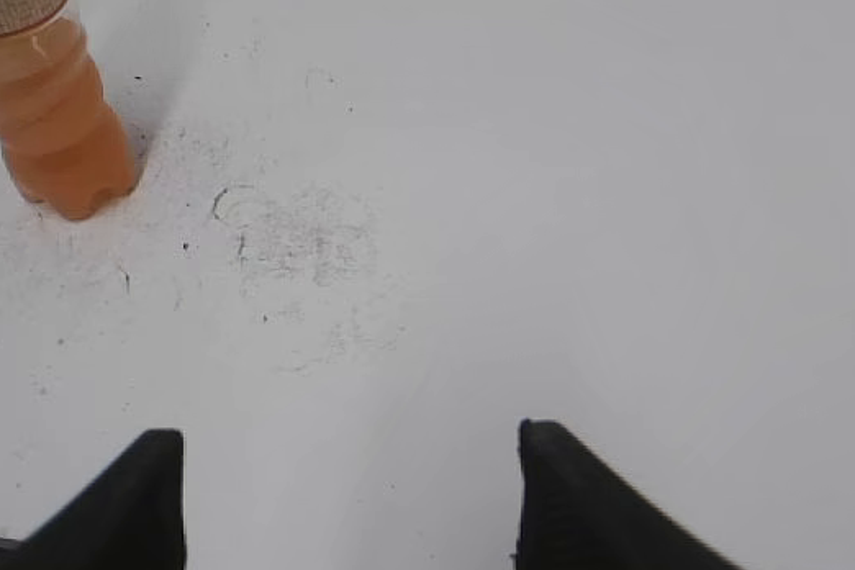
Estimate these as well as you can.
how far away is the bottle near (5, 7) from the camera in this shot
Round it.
about 30 centimetres
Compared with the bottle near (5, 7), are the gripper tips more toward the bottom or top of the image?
bottom
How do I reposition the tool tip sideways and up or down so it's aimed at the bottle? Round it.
12 centimetres to the left; 5 centimetres up
